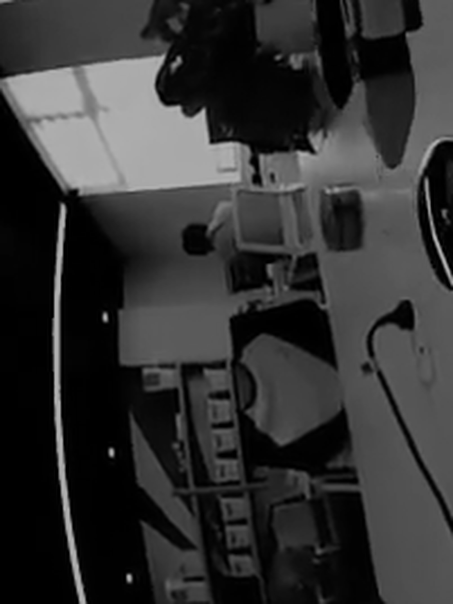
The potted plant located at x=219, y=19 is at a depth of 31.4 inches.
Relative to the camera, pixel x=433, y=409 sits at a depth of 19.7 inches.
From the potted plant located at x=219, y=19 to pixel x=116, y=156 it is 131.5 inches.
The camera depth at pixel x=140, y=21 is 97.2 inches.
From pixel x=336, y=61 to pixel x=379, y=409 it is 24.4 inches.
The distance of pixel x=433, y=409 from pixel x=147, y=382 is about 191.3 inches.
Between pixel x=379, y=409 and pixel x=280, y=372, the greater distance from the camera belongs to pixel x=280, y=372.
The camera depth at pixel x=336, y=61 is 10.5 inches.
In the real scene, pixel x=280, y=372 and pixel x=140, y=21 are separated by 91.2 inches, point to point.
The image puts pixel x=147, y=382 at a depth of 203.5 inches.
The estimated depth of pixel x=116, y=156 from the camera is 154.5 inches.
